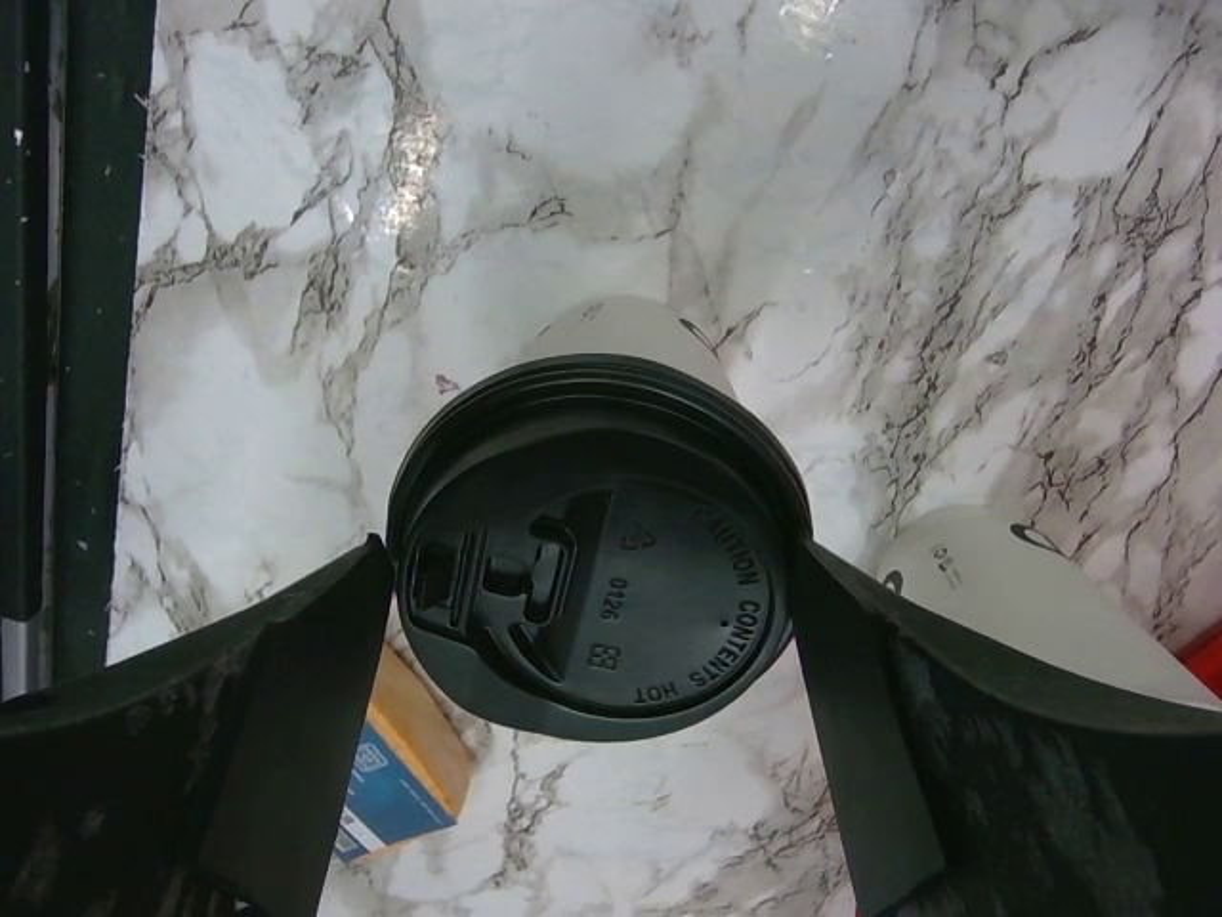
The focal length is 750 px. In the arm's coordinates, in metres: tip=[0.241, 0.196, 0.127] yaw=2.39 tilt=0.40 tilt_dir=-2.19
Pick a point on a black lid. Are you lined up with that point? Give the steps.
Black lid: at (596, 511)
Spot straight below the gripper: (585, 561)
Gap right in the picture ~ 0.003 m
Gap up in the picture ~ 0.015 m
Picture right, in the arm's axes = (cos(yaw), sin(yaw)) = (cos(2.39), sin(2.39)) = (-0.731, 0.683)
Picture up, in the arm's axes = (-sin(yaw), cos(yaw)) = (-0.683, -0.731)
Move = gap right * picture right + gap up * picture up = 0.003 * (-0.731, 0.683) + 0.015 * (-0.683, -0.731) = (-0.012, -0.009) m
Goal = tip + move = (0.241, 0.196) + (-0.012, -0.009) = (0.229, 0.187) m
Distance to move = sqrt((-0.012)**2 + (-0.009)**2) = 0.015 m
Lined up (within 0.02 m)? 0.015 < 0.02, so yes
